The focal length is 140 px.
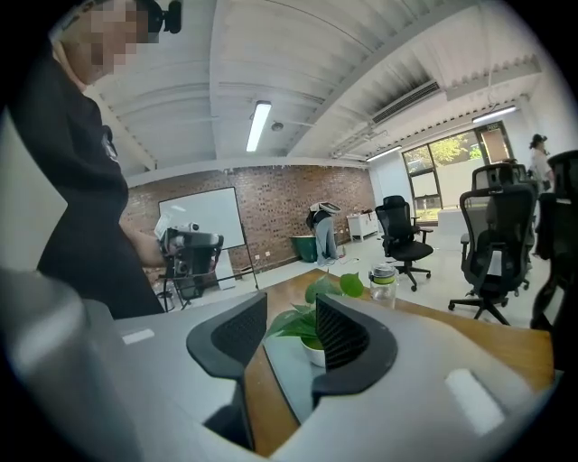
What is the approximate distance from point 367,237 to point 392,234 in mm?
2586

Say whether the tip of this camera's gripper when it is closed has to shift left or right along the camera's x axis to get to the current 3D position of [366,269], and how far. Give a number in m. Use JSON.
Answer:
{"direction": "right", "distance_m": 1.290}

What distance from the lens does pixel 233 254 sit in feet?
9.155

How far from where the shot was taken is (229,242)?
1.920 meters

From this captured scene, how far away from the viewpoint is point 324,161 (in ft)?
12.843

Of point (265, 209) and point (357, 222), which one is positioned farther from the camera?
point (357, 222)

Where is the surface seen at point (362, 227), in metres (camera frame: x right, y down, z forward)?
(2.169, 0.014, 3.800)

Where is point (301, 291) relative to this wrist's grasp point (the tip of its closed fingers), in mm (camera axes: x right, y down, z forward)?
(58, 245, 493)

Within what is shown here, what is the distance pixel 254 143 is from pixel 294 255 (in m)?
2.628

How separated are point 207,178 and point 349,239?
4.292 metres

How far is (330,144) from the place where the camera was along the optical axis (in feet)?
10.995

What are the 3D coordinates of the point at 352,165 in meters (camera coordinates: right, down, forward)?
(2.259, -2.245, 4.432)

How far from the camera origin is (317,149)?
3.477 m

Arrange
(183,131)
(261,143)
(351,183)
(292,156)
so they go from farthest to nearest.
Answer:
(351,183) > (292,156) > (261,143) > (183,131)

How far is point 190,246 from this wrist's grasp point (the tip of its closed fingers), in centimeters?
23.8

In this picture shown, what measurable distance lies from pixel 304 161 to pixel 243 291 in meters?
3.551

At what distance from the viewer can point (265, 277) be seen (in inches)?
106.70

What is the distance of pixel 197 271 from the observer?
0.879 feet

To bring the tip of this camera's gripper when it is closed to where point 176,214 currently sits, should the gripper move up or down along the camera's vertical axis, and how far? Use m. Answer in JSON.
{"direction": "up", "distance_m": 0.242}

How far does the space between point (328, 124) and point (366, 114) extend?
0.844 metres

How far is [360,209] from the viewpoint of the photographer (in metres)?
4.472

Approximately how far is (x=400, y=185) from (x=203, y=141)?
573.0 centimetres

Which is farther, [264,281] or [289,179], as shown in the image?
[289,179]

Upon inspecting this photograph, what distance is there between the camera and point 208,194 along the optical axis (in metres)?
1.802

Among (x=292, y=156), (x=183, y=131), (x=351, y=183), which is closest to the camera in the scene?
(x=183, y=131)

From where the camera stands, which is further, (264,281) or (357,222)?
(357,222)

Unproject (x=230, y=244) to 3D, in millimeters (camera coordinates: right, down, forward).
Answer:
(-890, 264, 1925)
